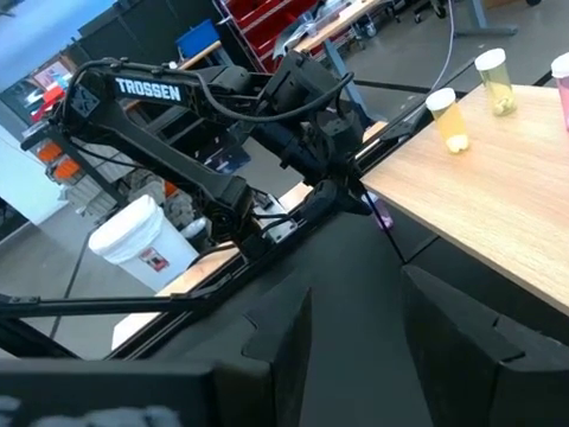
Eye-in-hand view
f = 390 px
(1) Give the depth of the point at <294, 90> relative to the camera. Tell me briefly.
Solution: It's 0.5 m away.
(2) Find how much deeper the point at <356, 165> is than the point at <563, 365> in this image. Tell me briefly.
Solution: 0.5 m.
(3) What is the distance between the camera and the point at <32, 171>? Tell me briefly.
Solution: Looks like 4.8 m.
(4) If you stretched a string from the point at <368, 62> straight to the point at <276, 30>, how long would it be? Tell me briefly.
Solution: Around 1.0 m.
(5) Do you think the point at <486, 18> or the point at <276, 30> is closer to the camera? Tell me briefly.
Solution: The point at <486, 18> is closer to the camera.
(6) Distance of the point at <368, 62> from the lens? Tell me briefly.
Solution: Roughly 3.9 m.
